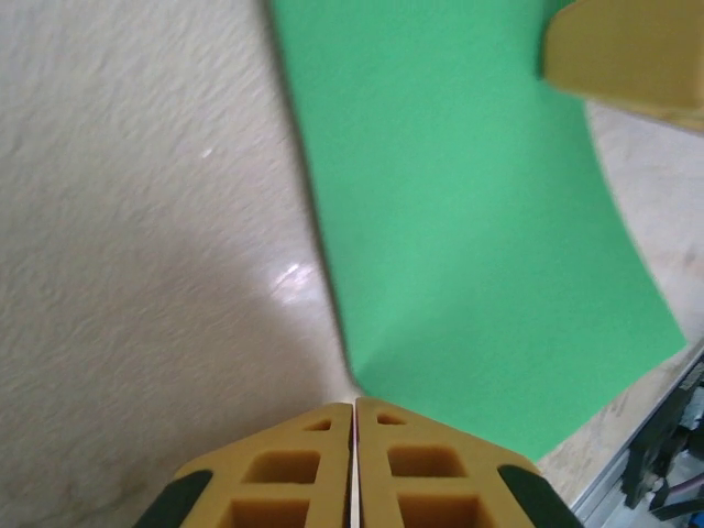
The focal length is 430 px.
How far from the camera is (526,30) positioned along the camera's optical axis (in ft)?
0.338

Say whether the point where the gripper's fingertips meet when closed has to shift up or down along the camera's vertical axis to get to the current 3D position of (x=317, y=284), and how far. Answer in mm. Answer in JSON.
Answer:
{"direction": "up", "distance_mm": 30}

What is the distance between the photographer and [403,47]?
0.270 ft

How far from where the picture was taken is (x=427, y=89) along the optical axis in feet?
0.293

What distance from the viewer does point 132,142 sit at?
5.9cm

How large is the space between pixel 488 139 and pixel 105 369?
96mm

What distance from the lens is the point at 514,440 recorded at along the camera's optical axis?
0.160 meters

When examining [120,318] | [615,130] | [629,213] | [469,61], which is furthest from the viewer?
[629,213]

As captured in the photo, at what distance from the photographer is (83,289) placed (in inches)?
2.38

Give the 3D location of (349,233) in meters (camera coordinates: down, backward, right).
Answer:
(-0.006, -0.088, 0.000)

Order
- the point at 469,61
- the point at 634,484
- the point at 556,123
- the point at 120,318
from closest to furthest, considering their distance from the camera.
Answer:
the point at 120,318
the point at 469,61
the point at 556,123
the point at 634,484

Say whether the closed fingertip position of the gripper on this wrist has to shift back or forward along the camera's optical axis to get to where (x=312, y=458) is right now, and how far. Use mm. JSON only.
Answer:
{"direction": "back", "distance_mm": 23}

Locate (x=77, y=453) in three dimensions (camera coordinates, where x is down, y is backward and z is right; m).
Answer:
(0.030, -0.066, -0.042)

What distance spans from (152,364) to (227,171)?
34 millimetres

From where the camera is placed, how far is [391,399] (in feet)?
0.364

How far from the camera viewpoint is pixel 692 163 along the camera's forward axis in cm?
21.0

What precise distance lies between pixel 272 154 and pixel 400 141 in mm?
30

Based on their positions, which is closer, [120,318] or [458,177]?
[120,318]

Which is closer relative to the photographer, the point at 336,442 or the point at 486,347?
the point at 336,442

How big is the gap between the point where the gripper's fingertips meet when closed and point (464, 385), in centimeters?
5.2

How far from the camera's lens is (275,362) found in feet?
0.281

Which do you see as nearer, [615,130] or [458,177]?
[458,177]

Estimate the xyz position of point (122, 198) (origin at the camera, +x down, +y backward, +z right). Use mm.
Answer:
(-9, -60, -32)

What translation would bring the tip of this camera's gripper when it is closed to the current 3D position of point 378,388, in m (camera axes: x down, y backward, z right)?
(-0.002, -0.013, 0.007)

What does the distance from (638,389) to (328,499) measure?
0.289 metres

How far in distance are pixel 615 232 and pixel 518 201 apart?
7.6cm

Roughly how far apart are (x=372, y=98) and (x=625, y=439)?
317 mm
